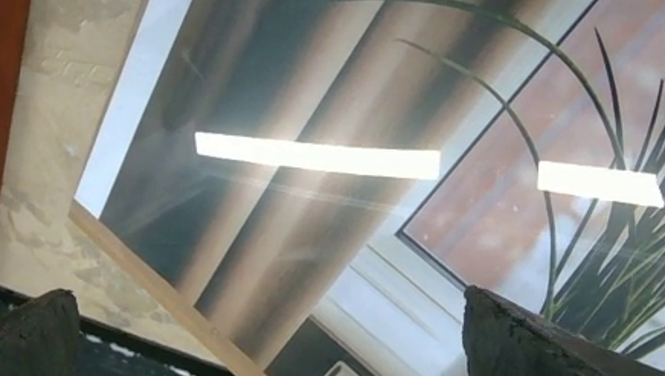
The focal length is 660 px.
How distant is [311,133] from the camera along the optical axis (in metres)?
0.245

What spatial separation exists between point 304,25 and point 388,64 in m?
0.033

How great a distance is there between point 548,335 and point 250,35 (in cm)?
16.5

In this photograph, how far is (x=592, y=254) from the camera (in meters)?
0.217

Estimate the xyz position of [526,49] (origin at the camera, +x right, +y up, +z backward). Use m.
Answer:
(0.057, 0.041, -0.201)

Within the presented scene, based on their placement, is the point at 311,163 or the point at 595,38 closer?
the point at 595,38

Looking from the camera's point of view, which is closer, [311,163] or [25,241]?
[311,163]

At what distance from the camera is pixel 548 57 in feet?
0.655

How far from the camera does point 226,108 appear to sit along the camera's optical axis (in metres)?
0.258

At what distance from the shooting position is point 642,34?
0.613 feet

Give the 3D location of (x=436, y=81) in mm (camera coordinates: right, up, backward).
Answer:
(33, 34, -217)

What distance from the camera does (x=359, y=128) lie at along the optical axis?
0.773 feet

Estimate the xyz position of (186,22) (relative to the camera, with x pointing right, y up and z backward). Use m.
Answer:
(-0.056, 0.064, -0.251)

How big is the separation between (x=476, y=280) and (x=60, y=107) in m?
0.209

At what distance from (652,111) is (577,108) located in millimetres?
20

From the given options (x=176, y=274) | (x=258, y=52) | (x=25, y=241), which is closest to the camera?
(x=258, y=52)

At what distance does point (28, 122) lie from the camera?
12.89 inches

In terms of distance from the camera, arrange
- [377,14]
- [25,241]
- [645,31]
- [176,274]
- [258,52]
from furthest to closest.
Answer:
[25,241] > [176,274] > [258,52] > [377,14] > [645,31]

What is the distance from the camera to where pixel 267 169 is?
26.1 cm

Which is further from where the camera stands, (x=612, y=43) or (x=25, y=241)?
(x=25, y=241)

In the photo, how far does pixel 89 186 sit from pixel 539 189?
0.678 feet

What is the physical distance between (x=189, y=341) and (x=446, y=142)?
189mm

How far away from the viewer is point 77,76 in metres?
0.297
